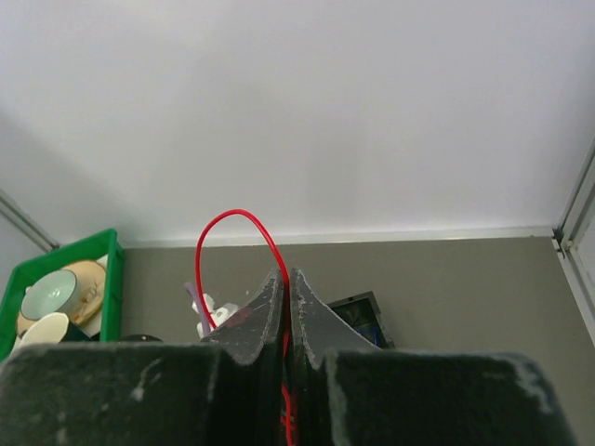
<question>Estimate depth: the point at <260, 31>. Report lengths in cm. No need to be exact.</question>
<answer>50 centimetres.</answer>
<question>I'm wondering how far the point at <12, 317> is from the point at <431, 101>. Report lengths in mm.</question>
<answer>911 millimetres.</answer>
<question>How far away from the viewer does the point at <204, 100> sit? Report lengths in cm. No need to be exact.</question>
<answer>59 centimetres.</answer>
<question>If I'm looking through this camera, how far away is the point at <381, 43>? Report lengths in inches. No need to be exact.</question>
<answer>19 inches.</answer>
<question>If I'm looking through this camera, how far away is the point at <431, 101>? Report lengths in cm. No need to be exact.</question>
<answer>53 centimetres.</answer>
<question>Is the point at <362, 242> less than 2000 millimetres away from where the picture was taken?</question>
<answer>Yes.</answer>
